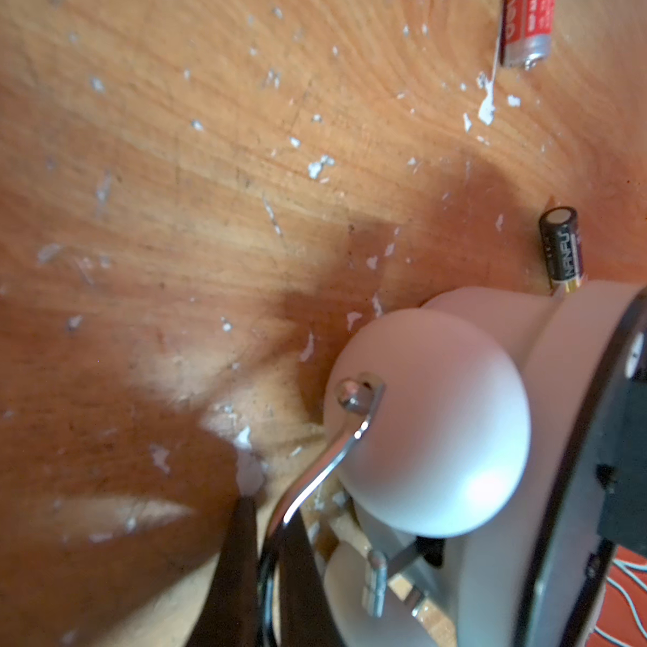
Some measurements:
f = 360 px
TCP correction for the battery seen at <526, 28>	right: 0.083 m and up: 0.113 m
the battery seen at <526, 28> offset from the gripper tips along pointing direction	0.085 m
